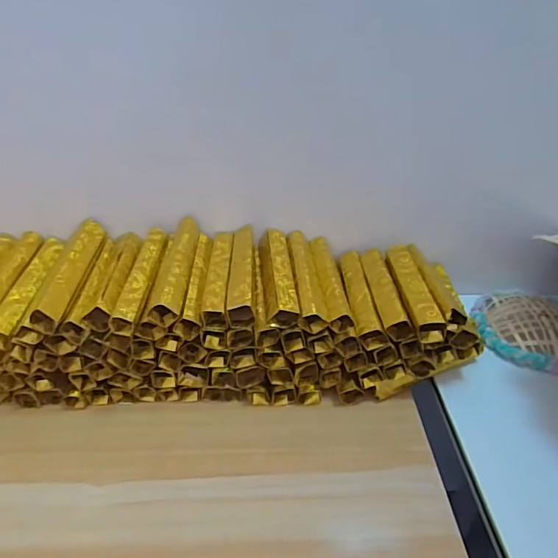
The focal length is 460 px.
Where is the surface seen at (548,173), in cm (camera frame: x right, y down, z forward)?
(40.0, -15.7, 68.3)

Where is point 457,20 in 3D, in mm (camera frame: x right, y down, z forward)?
(296, -428, 764)

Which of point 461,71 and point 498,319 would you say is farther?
point 461,71

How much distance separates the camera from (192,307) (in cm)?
39.3

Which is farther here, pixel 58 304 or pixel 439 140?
pixel 439 140

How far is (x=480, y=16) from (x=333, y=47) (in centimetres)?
28.2

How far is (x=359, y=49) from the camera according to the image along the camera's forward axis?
0.891 meters

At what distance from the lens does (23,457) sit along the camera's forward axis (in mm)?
387

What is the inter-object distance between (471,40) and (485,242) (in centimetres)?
33.4

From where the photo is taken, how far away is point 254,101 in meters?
1.019

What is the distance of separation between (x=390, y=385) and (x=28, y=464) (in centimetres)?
32.3

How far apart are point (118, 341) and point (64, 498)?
0.418 ft

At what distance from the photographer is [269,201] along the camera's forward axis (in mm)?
1051

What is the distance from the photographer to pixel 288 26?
0.925 meters

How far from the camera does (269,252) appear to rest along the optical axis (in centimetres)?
45.8

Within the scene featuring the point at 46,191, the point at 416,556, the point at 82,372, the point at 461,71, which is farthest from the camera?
the point at 461,71

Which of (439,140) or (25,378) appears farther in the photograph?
(439,140)

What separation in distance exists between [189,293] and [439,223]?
0.619 meters

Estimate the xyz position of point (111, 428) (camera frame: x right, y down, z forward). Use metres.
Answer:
(-0.150, 0.134, 0.413)

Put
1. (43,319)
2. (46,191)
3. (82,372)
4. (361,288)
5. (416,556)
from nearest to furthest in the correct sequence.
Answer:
(416,556) < (43,319) < (82,372) < (361,288) < (46,191)

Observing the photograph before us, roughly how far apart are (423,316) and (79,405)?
324mm

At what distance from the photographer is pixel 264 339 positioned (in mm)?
408

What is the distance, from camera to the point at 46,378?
412 mm
